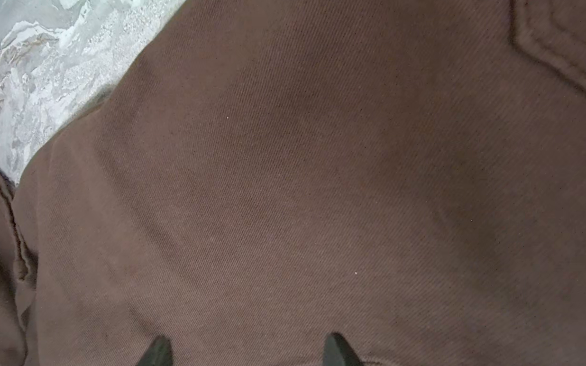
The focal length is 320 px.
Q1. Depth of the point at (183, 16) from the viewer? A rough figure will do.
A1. ~158 mm

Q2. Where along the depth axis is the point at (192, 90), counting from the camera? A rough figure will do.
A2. ~159 mm

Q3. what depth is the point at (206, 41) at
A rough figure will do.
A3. ~154 mm

